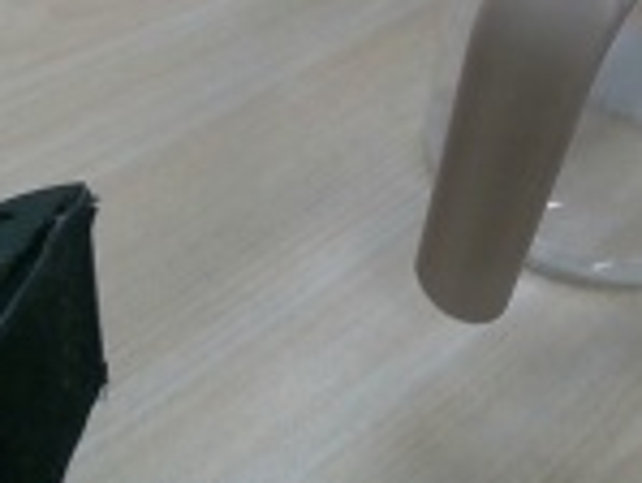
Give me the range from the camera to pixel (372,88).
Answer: I'd estimate 23.1 centimeters.
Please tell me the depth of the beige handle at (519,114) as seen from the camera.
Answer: That's 12.7 centimeters.
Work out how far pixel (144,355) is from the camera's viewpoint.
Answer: Approximately 18.4 centimeters.
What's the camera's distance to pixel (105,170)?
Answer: Somewhere near 21.1 centimeters.
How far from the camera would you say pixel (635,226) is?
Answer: I'd say 18.1 centimeters.
